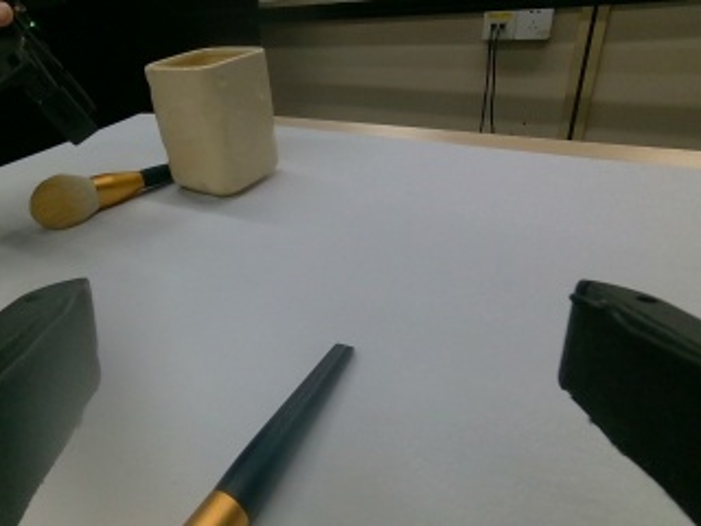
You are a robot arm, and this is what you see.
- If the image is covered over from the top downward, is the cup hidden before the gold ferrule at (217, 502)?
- yes
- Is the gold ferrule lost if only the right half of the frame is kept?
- yes
